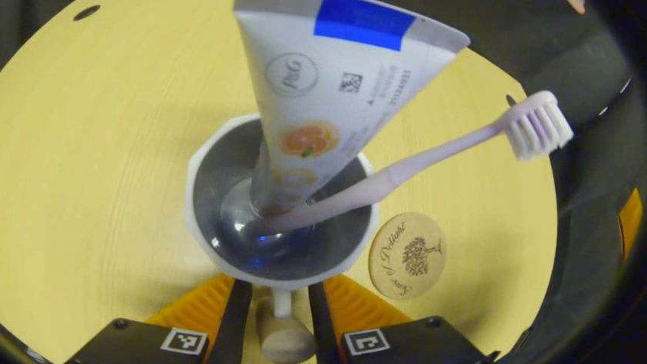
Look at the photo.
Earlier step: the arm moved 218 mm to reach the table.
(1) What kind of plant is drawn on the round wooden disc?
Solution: Tree
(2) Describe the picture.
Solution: A gripper is at a cup holding a toothpaste tube and a pale toothbrush, with a round wooden disc beside it on a light yellow surface.
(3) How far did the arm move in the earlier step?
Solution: The arm moved 218 mm.
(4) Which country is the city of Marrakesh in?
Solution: Marrakesh is in Morocco.
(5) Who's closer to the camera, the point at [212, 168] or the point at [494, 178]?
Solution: Comparing the point at [212, 168] and the point at [494, 178], the smaller distance from the camera belongs to the point at [212, 168].
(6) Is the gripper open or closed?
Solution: The gripper is partly open, with a gap between its fingers.
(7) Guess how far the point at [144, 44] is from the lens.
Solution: From the lens, the point at [144, 44] is about 0.199m away.
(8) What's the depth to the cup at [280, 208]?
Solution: The cup at [280, 208] has a depth from the camera of 0.125m.
